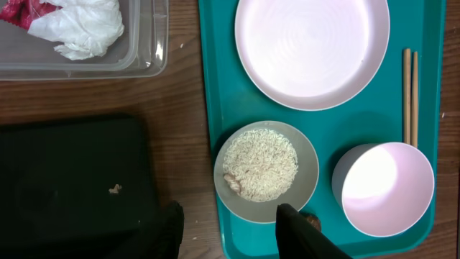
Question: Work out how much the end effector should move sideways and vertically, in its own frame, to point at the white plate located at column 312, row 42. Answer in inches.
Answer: 4.0 to the right, 1.7 up

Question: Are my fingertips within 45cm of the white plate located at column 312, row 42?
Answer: Yes.

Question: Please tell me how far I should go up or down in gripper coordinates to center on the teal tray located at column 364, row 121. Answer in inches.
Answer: 2.2 down

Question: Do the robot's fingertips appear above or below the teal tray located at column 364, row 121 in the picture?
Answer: Below.

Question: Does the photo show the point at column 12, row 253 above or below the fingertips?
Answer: Below.

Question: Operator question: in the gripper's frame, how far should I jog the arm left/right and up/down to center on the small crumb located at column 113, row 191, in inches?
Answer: 5.8 to the left, 5.0 down

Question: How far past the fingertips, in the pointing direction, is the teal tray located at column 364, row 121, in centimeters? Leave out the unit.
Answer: 21.6

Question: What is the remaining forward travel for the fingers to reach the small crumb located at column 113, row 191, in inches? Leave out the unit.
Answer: 6.3

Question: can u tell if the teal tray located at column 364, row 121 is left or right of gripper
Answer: right

